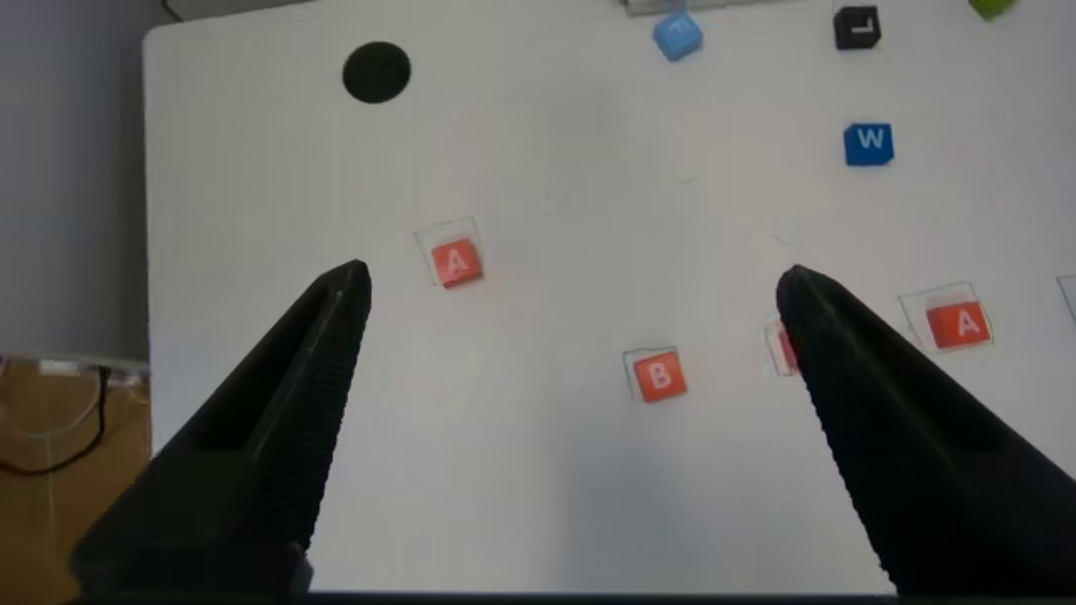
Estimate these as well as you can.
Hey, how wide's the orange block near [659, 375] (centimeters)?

3.2 centimeters or so.

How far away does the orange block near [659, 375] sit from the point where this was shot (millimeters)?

390 millimeters from the camera.

